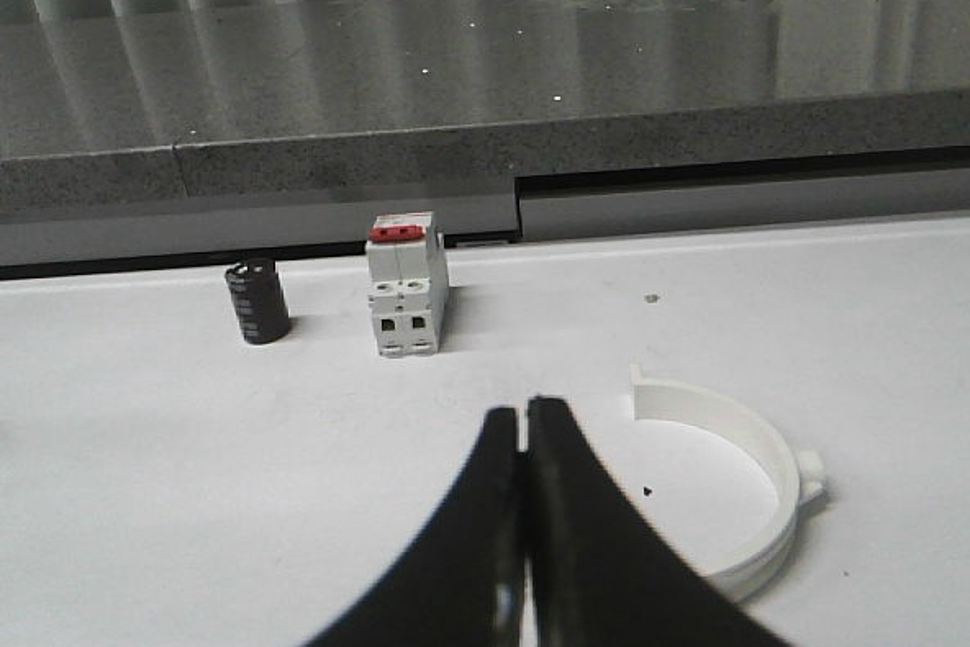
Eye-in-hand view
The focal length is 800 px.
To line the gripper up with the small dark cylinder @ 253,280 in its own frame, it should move 164 mm to the left and 118 mm down.
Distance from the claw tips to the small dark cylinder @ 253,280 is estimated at 398 mm.
